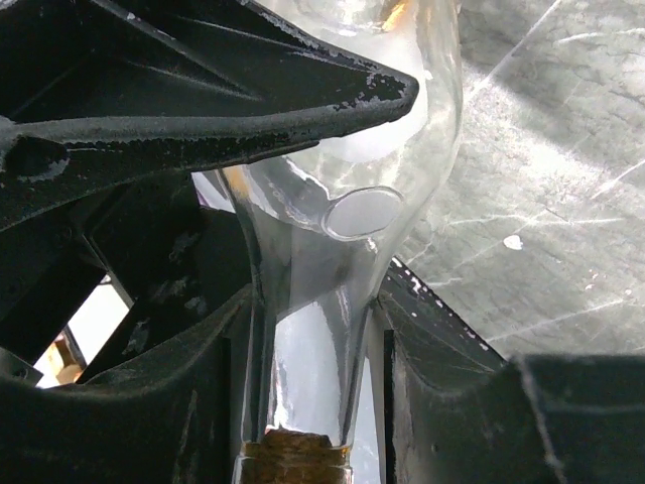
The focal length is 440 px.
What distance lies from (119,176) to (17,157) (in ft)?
0.055

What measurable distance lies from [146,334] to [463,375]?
121mm

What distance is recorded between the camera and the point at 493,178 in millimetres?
234

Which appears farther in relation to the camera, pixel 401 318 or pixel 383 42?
pixel 383 42

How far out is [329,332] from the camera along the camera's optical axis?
132 millimetres

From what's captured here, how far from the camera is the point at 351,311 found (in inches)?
5.27

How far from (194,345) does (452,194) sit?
0.670 feet

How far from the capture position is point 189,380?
7.3 centimetres

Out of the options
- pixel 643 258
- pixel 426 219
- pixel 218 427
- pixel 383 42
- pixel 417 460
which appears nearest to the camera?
pixel 417 460

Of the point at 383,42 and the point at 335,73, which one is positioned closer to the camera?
the point at 335,73

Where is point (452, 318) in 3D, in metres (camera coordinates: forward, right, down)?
(0.294, 0.088, 0.051)

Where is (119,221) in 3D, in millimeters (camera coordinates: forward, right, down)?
(145, -67, -7)

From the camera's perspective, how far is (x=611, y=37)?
17.0 cm

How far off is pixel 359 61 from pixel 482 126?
147 mm

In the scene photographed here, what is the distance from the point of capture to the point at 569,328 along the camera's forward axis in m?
0.228

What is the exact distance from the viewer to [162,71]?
0.101m

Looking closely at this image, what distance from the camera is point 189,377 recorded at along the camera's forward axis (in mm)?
73
